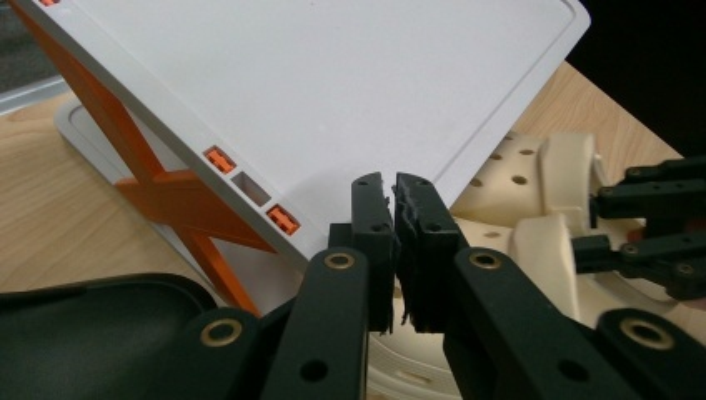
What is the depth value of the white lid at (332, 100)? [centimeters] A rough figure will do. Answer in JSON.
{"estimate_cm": 13}
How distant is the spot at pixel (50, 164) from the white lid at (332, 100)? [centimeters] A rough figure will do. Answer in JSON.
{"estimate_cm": 25}
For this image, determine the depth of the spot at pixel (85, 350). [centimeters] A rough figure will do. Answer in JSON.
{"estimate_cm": 19}
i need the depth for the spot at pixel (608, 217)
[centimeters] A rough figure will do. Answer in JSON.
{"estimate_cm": 21}
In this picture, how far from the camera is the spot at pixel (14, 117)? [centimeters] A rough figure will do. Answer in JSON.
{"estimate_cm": 27}
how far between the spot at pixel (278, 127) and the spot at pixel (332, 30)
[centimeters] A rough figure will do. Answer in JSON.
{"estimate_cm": 6}
